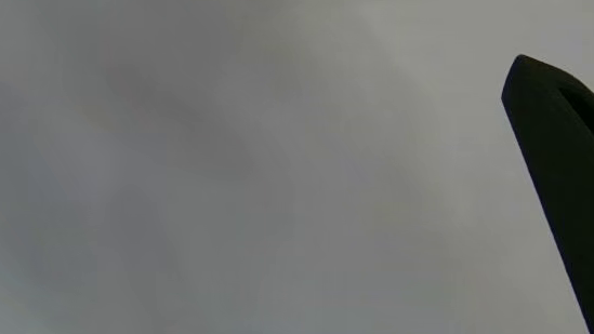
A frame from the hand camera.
For this image, determine the depth of the point at (256, 27). Report lengths in mm. A rough figure will do. Leave out the unit.

213

What's the length of the vector from the point at (454, 23) to the point at (365, 12) (mm)? A rough figure will do. Leave out the unit.

31

If you stretched a string from the point at (28, 269) straight to the point at (277, 15), how long would it be (mm)? A rough figure will do. Leave out the unit.

117

